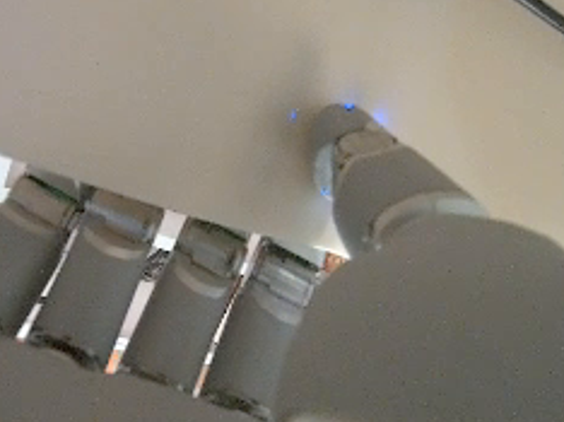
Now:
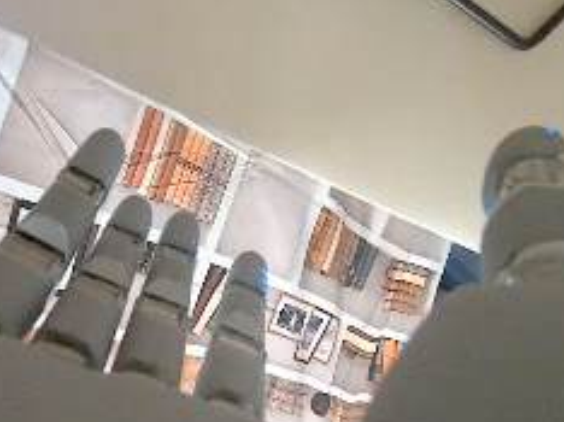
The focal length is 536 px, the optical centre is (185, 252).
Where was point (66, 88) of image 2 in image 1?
hidden
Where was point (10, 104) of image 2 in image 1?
hidden
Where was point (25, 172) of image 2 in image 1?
hidden
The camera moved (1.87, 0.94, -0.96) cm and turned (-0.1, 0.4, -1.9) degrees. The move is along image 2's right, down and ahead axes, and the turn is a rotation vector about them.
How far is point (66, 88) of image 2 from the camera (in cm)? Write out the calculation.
In image 1: hidden, so can't triangulate
Depth by eye ≈ 62.2 cm
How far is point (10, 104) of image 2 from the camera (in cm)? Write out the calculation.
In image 1: hidden, so can't triangulate
Depth by eye ≈ 59.1 cm
